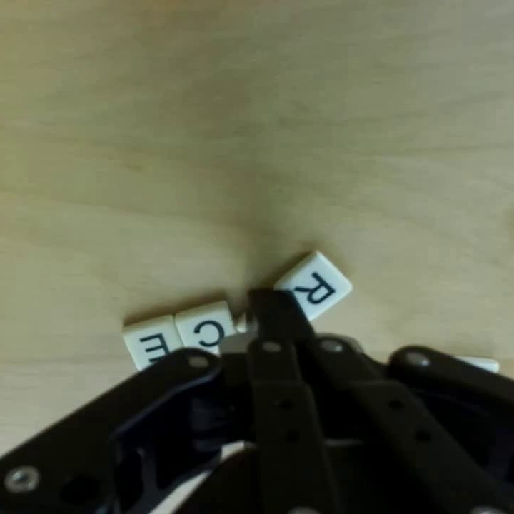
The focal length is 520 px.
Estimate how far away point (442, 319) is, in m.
0.183
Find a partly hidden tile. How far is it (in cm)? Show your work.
Position in the image: (152, 340)
Edge pixels: (129, 350), (176, 329)
Size in the image = √((176 - 129)² + (350 - 329)²) = 51 px
Physical size ≈ 1.8 cm
Depth = focal length × physical size / size in the image = 520 × 1.8 / 51 = 18.4 cm
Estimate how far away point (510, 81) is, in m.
0.142
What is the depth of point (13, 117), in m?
0.141
